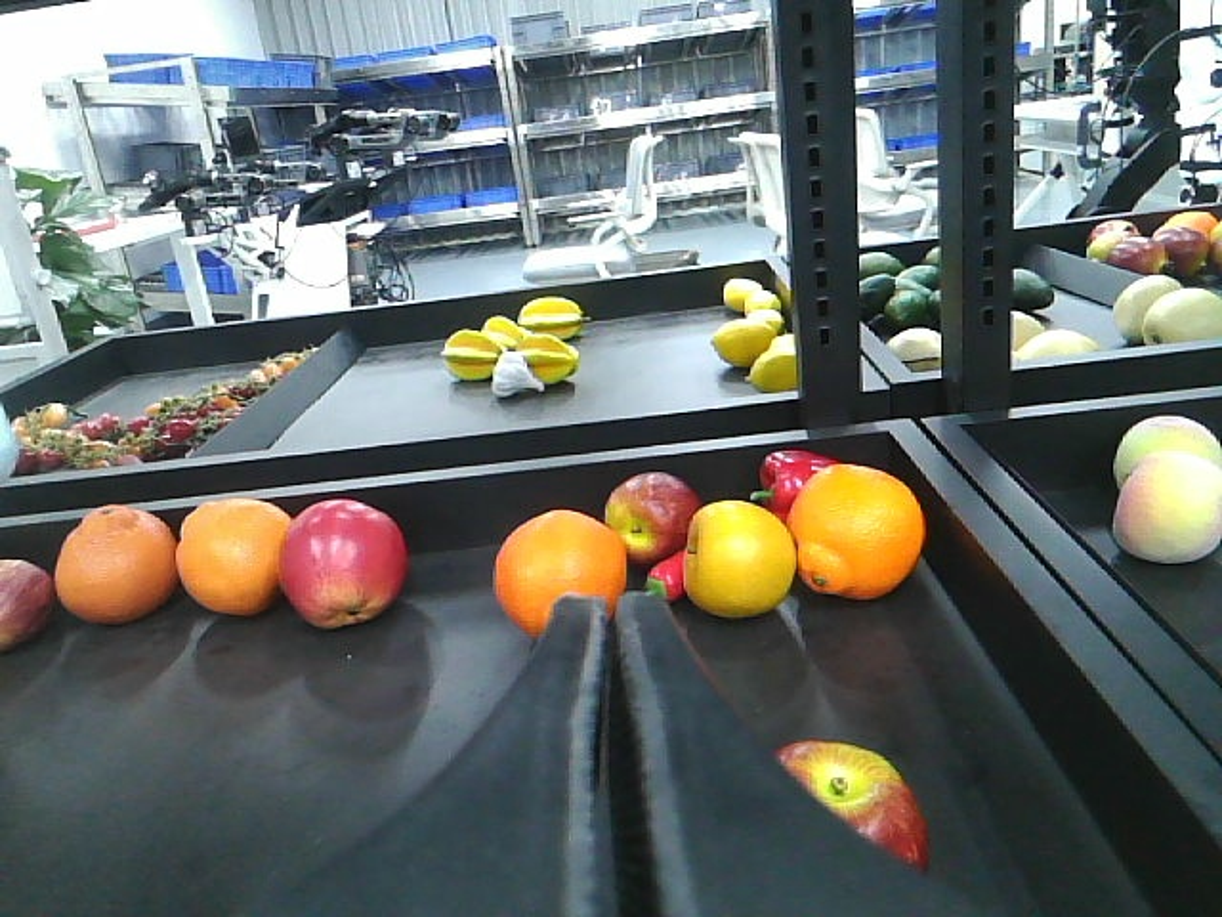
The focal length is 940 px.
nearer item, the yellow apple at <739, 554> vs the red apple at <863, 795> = red apple
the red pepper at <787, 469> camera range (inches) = 29.8
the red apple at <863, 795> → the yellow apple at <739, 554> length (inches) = 10.0
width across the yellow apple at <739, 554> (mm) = 77
